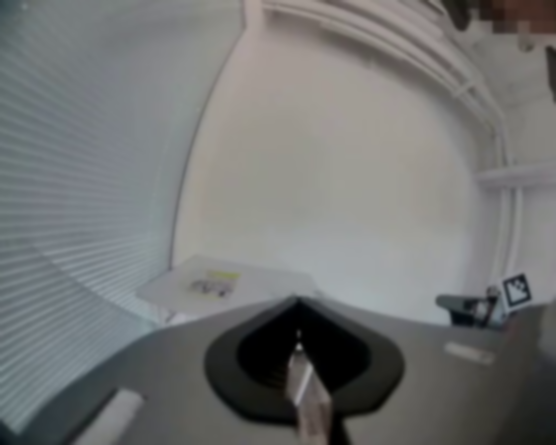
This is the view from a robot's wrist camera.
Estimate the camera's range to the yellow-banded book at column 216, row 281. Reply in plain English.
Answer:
The distance between the camera and the yellow-banded book at column 216, row 281 comes out to 71.8 cm.
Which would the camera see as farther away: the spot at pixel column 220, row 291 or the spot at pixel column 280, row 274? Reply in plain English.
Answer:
From the camera's viewpoint, the farther of the spot at pixel column 220, row 291 and the spot at pixel column 280, row 274 is the spot at pixel column 280, row 274.
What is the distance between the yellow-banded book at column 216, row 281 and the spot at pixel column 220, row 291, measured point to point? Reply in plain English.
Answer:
Measured point to point, the yellow-banded book at column 216, row 281 and the spot at pixel column 220, row 291 are 8.7 cm apart.
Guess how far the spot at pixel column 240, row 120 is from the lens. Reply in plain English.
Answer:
From the viewpoint of this photo, the spot at pixel column 240, row 120 is 99.6 cm away.
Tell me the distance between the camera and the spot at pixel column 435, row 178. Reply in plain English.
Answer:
The z-distance from the camera to the spot at pixel column 435, row 178 is 100.7 cm.
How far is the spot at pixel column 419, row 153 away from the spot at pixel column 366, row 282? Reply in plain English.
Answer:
The distance from the spot at pixel column 419, row 153 to the spot at pixel column 366, row 282 is 113.0 cm.
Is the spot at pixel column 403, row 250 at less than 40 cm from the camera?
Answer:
No
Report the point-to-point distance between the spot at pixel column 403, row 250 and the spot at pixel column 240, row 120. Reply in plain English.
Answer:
The spot at pixel column 403, row 250 and the spot at pixel column 240, row 120 are 148.1 cm apart.
